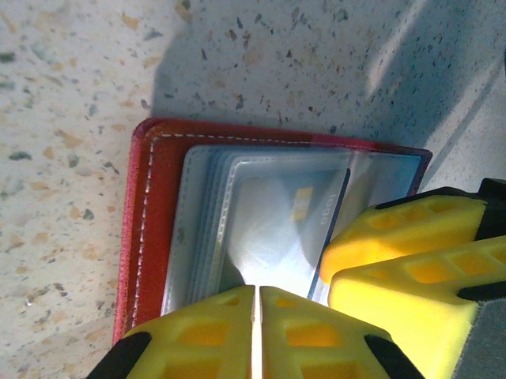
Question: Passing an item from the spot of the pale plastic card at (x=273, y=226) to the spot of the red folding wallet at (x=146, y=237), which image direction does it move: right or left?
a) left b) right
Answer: a

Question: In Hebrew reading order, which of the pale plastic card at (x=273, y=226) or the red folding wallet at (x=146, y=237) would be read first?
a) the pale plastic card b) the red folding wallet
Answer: a

